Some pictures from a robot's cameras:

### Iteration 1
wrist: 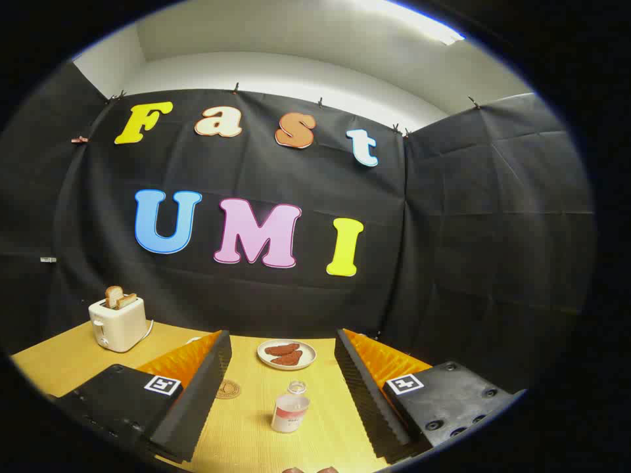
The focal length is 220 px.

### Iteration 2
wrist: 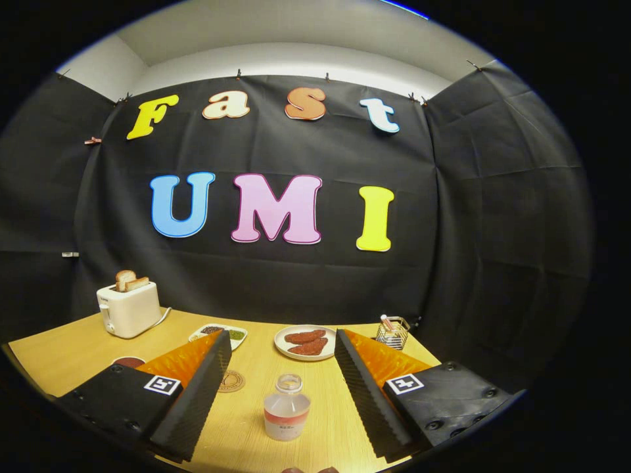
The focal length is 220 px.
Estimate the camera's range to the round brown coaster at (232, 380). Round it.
About 32 centimetres from the camera.
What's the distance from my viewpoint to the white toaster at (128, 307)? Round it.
Looks like 40 centimetres.
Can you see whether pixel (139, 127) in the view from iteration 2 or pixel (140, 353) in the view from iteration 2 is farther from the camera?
Pixel (139, 127) in the view from iteration 2 is further away.
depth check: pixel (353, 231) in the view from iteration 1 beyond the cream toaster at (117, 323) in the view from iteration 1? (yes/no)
yes
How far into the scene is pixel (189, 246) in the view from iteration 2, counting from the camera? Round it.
76 centimetres or so.
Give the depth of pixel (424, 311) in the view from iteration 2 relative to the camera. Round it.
That's 90 centimetres.
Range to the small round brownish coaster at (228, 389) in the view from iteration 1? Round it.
That's 36 centimetres.
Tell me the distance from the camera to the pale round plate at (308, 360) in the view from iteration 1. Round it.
Roughly 59 centimetres.
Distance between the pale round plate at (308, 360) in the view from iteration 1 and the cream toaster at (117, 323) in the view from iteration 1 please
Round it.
It comes to 61 centimetres.
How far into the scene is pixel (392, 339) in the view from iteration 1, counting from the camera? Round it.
Somewhere near 99 centimetres.
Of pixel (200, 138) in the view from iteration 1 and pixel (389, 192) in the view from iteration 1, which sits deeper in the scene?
It's pixel (389, 192) in the view from iteration 1.
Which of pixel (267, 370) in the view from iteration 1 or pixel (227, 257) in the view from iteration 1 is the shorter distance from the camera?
Closer: pixel (267, 370) in the view from iteration 1
